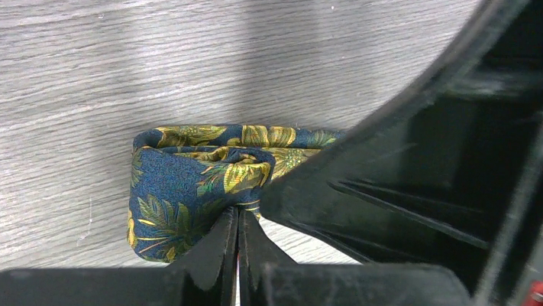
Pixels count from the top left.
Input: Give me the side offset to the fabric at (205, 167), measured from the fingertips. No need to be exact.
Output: Seen from the wrist camera, the fabric at (205, 167) is offset from the fingertips by 1 centimetre left.
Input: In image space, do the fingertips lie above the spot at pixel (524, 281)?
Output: Yes.
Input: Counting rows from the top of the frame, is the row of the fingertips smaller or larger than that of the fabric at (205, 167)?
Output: The row number is larger for the fingertips.
